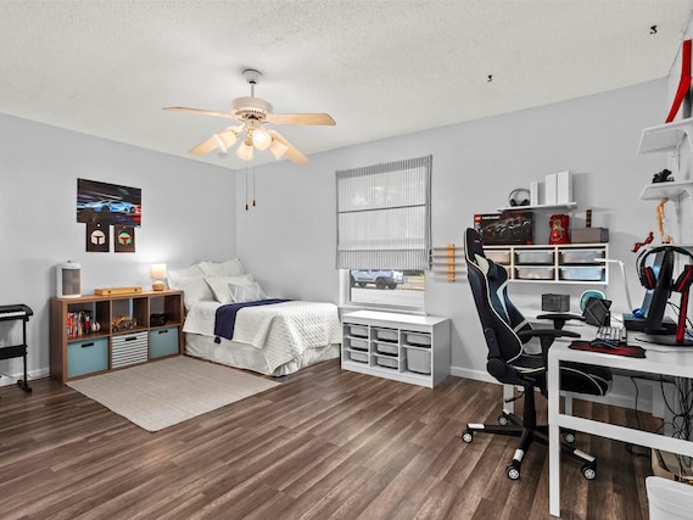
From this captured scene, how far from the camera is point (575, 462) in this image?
234 centimetres

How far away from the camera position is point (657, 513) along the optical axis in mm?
1493

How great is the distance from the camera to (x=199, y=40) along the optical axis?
100 inches

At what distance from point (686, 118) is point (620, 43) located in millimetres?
684

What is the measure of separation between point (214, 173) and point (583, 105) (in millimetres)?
4744

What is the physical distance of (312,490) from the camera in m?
2.11

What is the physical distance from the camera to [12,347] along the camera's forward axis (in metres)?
3.65

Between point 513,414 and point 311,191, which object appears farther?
point 311,191

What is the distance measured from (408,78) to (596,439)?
9.64ft

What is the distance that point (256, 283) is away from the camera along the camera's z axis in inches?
223

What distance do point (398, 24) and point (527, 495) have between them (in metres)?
2.75

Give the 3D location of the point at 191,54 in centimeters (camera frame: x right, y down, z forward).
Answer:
(-105, -140, 271)

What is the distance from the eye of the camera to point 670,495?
1483mm

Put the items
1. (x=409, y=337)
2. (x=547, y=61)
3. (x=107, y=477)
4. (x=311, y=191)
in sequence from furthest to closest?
(x=311, y=191)
(x=409, y=337)
(x=547, y=61)
(x=107, y=477)

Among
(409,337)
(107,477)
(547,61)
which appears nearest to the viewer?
(107,477)

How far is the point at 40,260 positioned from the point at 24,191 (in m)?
0.70

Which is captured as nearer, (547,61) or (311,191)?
(547,61)

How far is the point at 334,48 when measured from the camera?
2638 mm

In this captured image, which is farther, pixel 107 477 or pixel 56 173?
pixel 56 173

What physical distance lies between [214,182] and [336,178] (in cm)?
205

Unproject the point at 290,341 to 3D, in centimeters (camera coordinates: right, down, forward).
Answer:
(-57, 83, 401)

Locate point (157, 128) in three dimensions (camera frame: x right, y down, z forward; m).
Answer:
(-2.02, -1.41, 4.27)

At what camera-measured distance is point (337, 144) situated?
4.81 m
